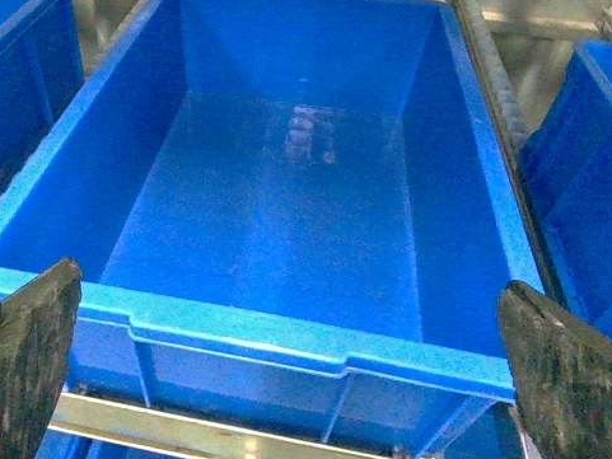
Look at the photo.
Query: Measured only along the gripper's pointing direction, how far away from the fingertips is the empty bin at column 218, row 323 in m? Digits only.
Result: 0.117
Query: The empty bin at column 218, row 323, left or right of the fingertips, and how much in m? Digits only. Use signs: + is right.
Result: -0.021
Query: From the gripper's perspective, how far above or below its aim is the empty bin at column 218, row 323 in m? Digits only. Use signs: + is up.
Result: -0.138
